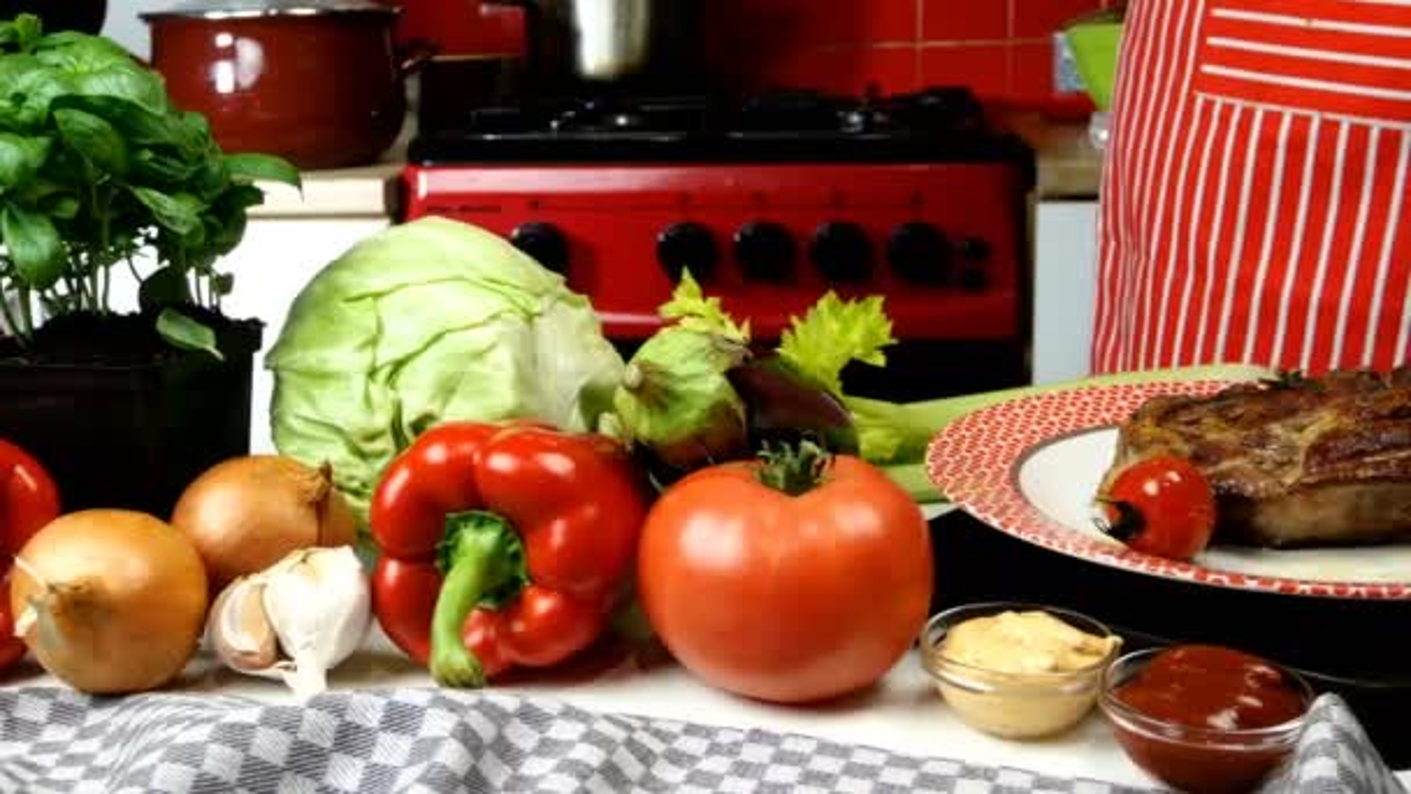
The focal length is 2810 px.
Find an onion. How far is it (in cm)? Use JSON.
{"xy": [110, 600], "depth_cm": 98.1}
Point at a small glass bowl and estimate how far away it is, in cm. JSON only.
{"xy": [1010, 688], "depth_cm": 95.2}
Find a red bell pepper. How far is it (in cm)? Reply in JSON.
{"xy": [502, 546], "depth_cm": 101.7}
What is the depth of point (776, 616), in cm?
97.3
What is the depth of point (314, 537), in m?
1.047
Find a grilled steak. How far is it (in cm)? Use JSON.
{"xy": [1293, 456], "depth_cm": 110.3}
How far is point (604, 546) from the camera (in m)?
1.013
